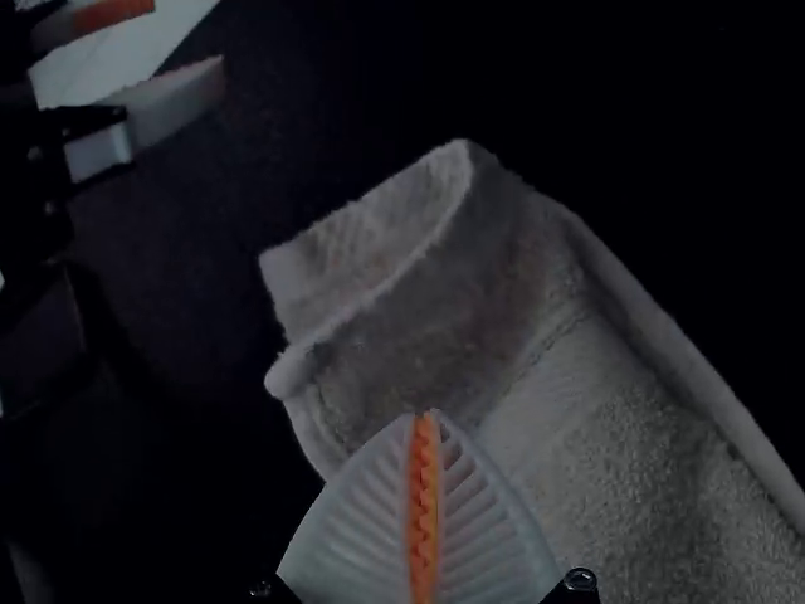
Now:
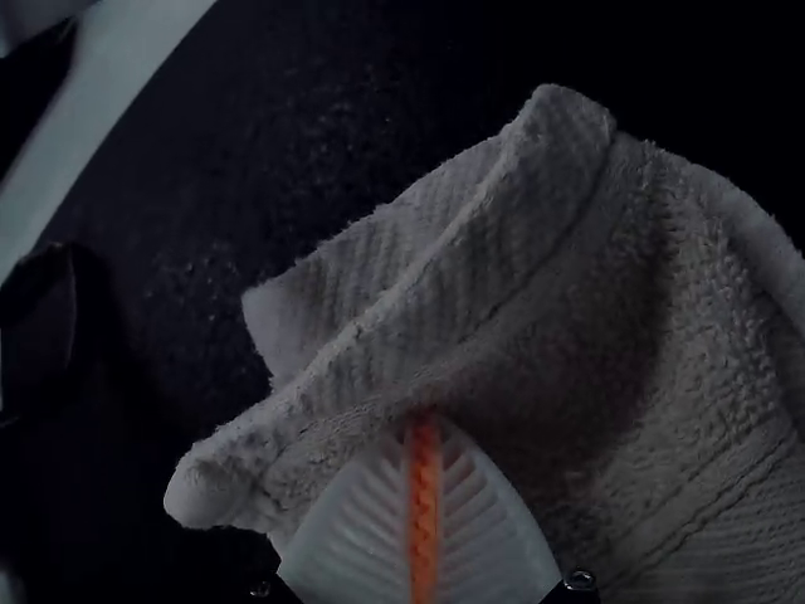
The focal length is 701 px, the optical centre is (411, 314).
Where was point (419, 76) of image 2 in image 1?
[341, 118]
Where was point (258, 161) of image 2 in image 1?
[220, 184]
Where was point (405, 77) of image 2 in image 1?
[330, 119]
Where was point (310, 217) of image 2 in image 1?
[266, 224]
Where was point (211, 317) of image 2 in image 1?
[194, 302]
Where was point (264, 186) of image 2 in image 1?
[228, 203]
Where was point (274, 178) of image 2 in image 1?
[235, 196]
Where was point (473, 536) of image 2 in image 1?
moved
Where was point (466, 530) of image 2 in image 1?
moved
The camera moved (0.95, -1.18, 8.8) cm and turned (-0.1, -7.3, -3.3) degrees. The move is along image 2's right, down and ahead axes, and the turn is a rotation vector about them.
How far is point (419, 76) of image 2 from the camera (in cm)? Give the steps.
Same point in image 1: (341, 118)
Lens distortion: too large to triangulate
Depth ≈ 21.3 cm
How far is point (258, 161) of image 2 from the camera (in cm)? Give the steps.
Same point in image 1: (220, 184)
Lens distortion: too large to triangulate
Depth ≈ 25.2 cm
